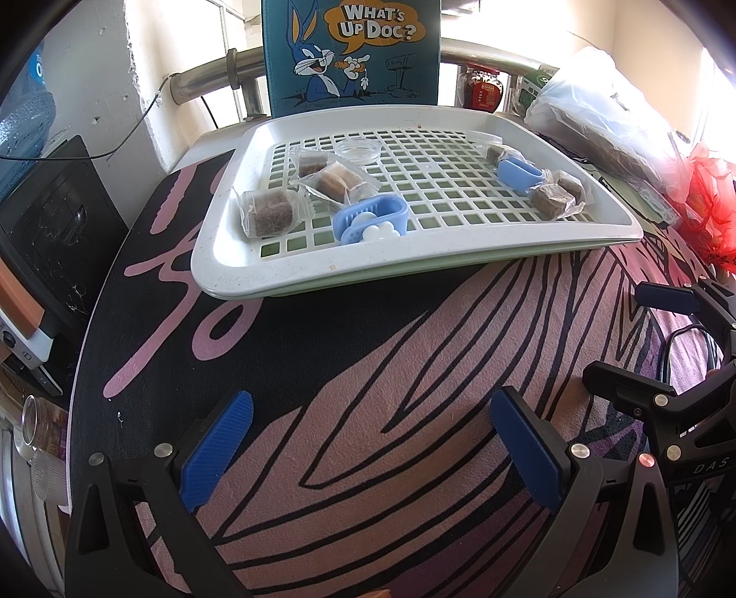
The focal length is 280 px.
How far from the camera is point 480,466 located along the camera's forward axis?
3.70 inches

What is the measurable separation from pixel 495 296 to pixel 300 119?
26.5cm

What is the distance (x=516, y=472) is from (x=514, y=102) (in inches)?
25.69

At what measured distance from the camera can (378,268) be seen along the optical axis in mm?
109

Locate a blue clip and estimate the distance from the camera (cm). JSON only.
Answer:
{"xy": [370, 220], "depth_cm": 13.1}

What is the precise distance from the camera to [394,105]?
10.35 inches

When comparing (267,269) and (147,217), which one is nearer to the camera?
(267,269)

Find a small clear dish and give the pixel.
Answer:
[358, 151]

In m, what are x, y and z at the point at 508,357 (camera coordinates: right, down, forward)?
(0.067, 0.023, 0.123)

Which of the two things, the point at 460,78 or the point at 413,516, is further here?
the point at 460,78

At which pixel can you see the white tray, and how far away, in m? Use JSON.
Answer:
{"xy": [460, 257], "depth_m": 0.113}

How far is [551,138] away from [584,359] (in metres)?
0.41

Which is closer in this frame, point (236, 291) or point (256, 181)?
point (236, 291)

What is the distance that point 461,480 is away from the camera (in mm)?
91

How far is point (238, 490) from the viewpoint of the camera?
8.8 cm

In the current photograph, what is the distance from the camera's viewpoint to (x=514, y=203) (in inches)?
7.17

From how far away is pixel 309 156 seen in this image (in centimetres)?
18.4

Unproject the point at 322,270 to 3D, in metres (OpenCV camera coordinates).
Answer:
(-0.018, -0.014, 0.106)

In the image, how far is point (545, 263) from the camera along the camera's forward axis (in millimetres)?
161

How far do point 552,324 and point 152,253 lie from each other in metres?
0.28
